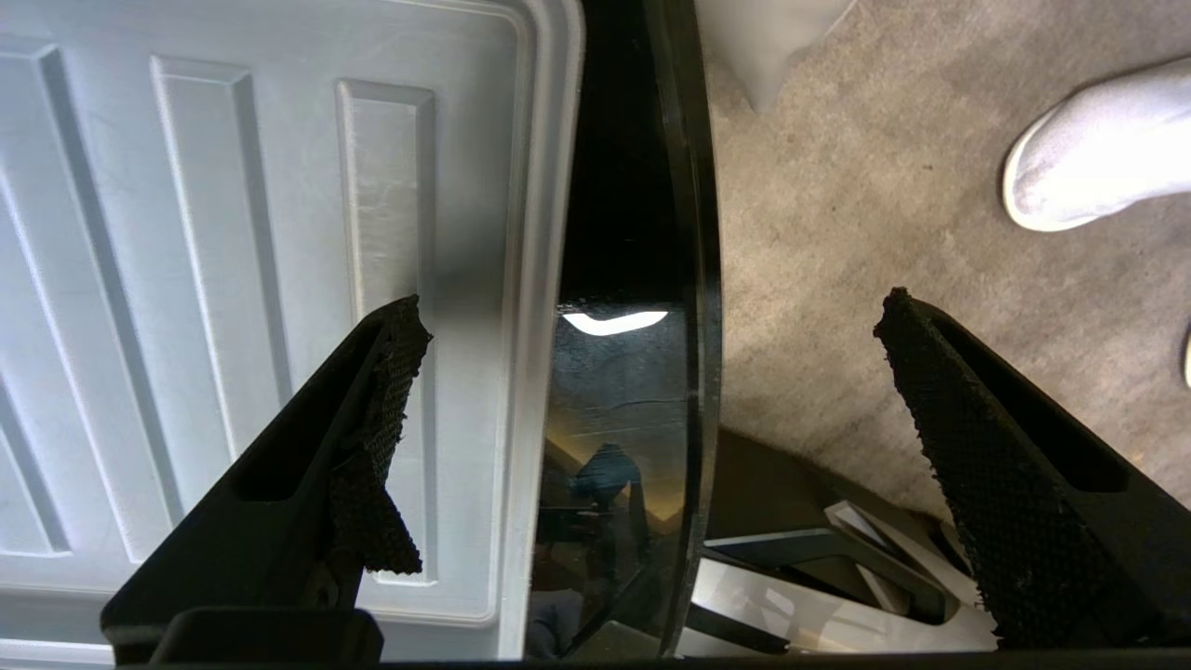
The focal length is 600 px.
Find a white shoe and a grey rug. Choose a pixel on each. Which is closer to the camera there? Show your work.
White shoe: at (1098, 158), depth ≈ 48.4 cm
Grey rug: at (836, 232), depth ≈ 55.2 cm
Depths: 48.4 < 55.2
Answer: white shoe
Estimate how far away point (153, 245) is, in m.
0.117
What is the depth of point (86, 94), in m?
0.103
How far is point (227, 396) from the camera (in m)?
0.135
